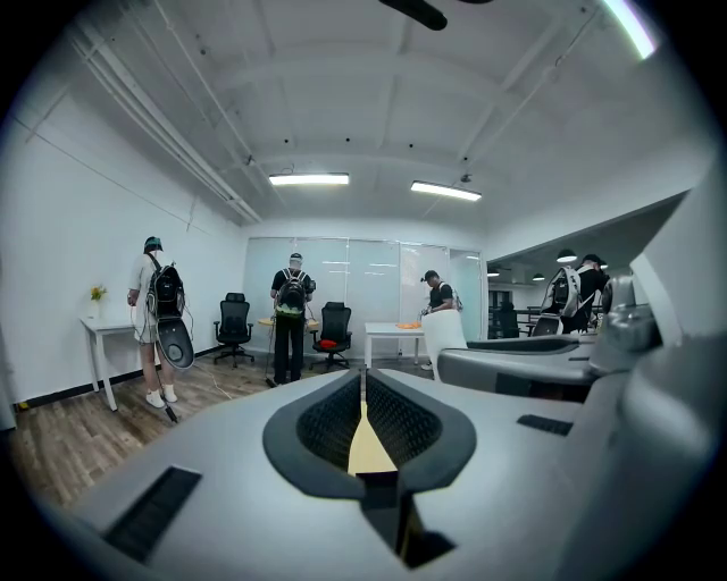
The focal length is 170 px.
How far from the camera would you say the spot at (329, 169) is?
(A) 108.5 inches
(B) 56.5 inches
A
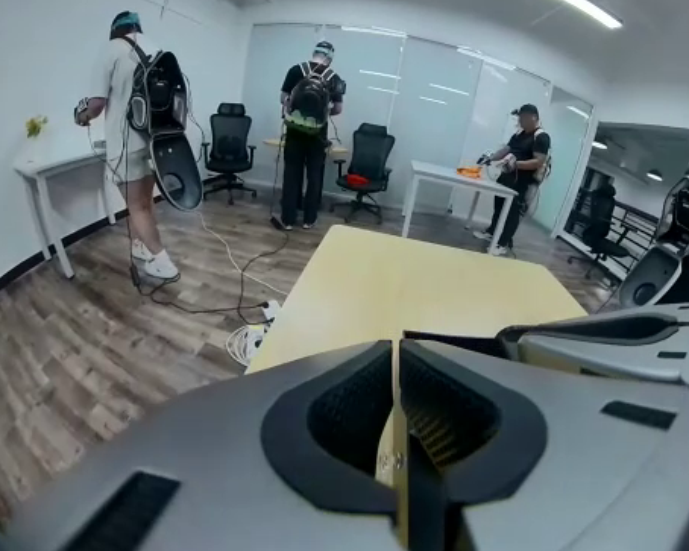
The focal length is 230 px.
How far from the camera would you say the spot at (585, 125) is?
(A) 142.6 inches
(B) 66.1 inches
B
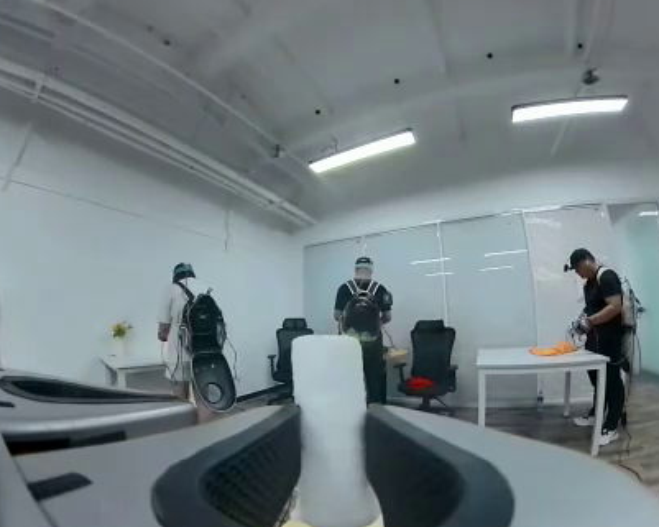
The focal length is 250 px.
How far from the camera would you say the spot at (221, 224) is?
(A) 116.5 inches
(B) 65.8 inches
A
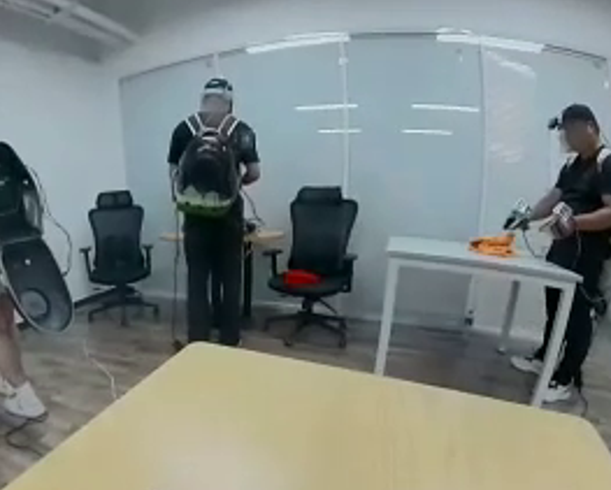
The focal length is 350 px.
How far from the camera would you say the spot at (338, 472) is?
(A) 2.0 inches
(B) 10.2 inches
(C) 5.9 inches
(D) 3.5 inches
B
